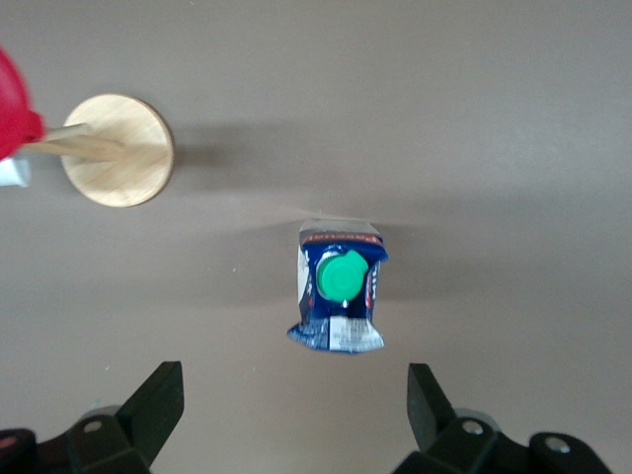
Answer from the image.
Looking down the gripper's axis, how far ahead of the tips is the wooden stand @ (118, 150)? Round it. Say it as you would aloud. -> twenty-seven centimetres
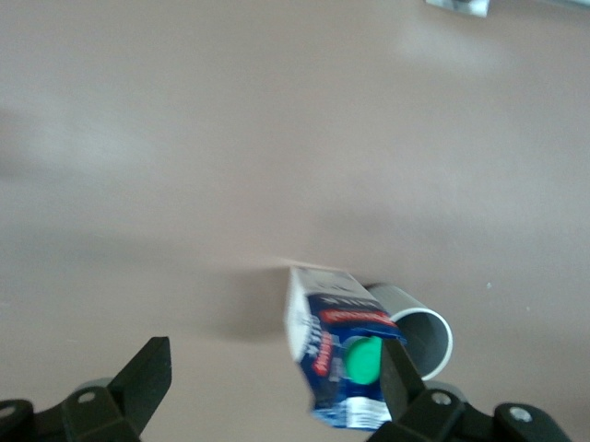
Looking down the gripper's axis, how far ahead of the tips is the milk? Round it. Say it as you would aloud. -> nine centimetres
